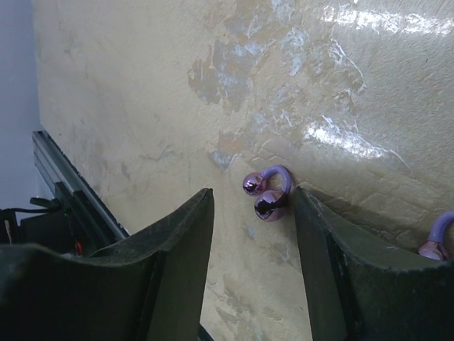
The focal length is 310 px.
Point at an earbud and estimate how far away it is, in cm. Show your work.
Position in the image: (270, 204)
Opposite edges: (261, 171), (283, 215)
Apparent size = sqrt((283 - 261)^2 + (215 - 171)^2) = 49 px
True size: about 2.6 cm
Distance = focal length * true size / apparent size = 310 * 2.6 / 49 = 16.4 cm
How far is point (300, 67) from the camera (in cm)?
14.2
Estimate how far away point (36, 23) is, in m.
0.51
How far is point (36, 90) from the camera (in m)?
0.59
